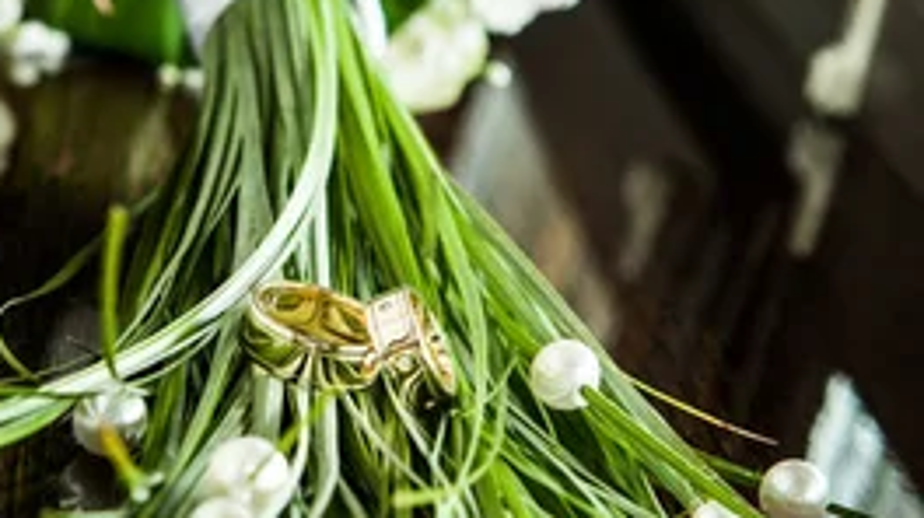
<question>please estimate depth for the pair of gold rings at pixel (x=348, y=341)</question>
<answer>Roughly 52.5 cm</answer>
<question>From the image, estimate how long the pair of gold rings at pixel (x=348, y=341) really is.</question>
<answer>Roughly 3.4 cm</answer>
